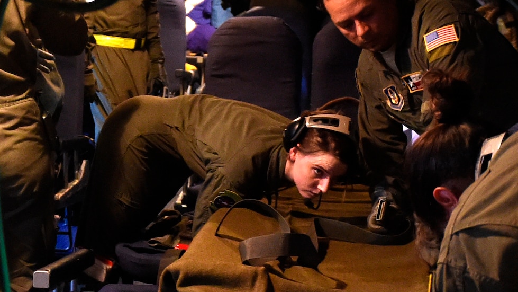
Tell me the distance from the viewpoint to the black ear cup headset seen at (314, 123). Use m. 3.12 m
